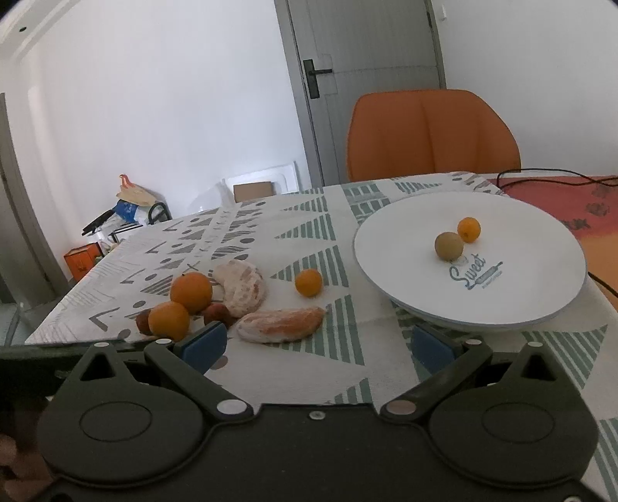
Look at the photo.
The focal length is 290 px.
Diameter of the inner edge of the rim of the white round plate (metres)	0.20 m
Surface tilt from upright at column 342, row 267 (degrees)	90°
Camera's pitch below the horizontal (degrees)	30°
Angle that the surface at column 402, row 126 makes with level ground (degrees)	67°
